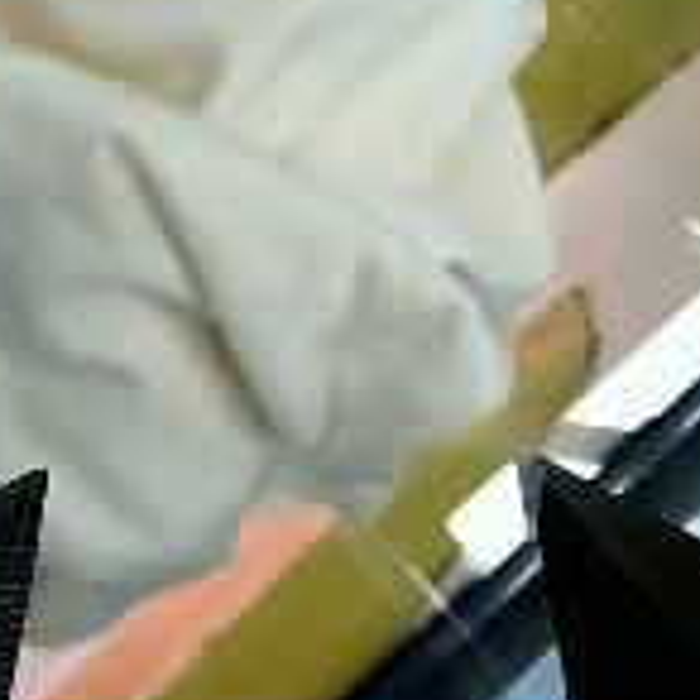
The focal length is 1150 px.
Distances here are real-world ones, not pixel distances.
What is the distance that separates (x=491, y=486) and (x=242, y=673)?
111 mm

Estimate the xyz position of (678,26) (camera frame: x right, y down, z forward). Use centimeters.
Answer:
(10.9, -10.8, 39.0)

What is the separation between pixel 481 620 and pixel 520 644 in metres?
0.016

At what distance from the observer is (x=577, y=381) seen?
418 mm

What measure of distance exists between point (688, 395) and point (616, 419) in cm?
2.8

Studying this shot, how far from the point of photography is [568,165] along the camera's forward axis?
39.1 cm

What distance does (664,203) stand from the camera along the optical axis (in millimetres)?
409

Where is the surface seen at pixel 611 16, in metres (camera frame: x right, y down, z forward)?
(0.085, -0.109, 0.380)

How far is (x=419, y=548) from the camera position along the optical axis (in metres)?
0.416

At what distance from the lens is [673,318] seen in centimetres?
42.4

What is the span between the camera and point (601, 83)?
1.267ft

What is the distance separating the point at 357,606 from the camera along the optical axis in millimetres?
415

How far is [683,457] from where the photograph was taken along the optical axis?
427 mm

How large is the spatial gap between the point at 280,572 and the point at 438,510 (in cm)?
6.1

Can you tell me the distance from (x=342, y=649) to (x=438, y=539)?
53 millimetres

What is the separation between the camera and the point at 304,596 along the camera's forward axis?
406 mm

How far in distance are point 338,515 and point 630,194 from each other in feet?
0.492

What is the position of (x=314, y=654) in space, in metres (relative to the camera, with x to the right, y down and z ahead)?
(-0.013, 0.109, 0.414)
